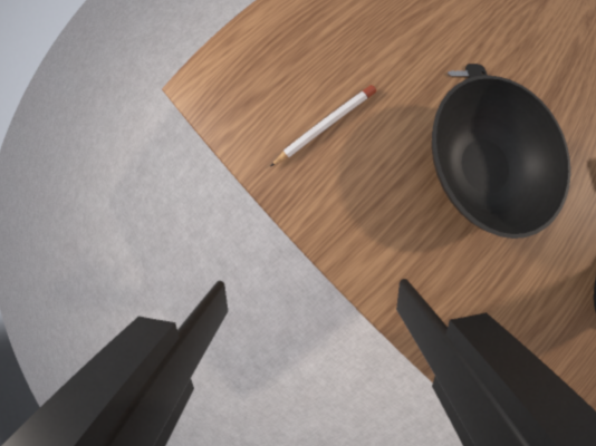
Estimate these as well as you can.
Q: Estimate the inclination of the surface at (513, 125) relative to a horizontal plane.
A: 51°
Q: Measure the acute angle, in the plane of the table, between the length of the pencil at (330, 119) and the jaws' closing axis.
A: 36°
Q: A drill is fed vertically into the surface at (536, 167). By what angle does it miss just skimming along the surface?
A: 37°
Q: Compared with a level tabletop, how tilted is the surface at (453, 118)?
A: 56°
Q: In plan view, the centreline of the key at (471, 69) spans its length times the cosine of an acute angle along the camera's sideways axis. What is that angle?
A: 4°
